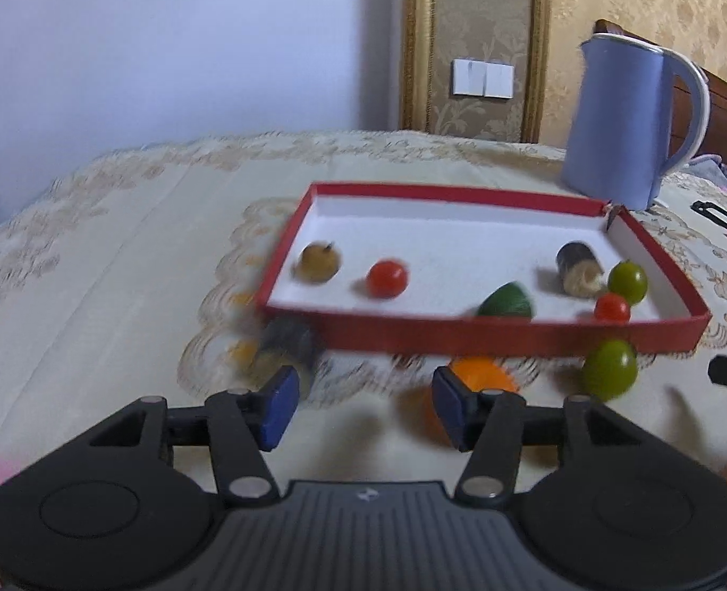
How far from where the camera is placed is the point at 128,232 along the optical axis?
352mm

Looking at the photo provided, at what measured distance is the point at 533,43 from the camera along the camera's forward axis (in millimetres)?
790

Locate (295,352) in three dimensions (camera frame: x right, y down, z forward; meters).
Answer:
(-0.033, 0.028, 0.190)

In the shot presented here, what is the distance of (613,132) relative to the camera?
1.289 ft

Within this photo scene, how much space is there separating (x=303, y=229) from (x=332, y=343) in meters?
0.131

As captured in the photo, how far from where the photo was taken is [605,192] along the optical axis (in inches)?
17.00

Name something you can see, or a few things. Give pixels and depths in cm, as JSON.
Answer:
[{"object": "blue kettle", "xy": [619, 125], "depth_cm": 38.3}, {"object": "green tomato", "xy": [628, 281], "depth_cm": 24.7}, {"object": "red-walled tray", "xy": [511, 338], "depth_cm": 20.9}, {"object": "brown fruit", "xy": [319, 261], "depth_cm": 26.8}]

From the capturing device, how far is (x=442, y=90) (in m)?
0.831

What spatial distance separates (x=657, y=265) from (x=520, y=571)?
1.094 ft

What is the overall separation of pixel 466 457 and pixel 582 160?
0.446 m

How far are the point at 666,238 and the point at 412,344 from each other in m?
0.374

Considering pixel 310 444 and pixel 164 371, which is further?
pixel 164 371

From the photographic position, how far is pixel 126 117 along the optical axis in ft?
2.520

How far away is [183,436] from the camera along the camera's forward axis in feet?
0.297

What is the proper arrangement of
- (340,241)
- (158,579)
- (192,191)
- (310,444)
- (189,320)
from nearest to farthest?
(158,579), (310,444), (189,320), (340,241), (192,191)

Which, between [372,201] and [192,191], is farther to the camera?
[192,191]

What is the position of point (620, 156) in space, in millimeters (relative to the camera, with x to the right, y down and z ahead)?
(323, -171, 399)

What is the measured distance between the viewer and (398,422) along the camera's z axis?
0.618 feet
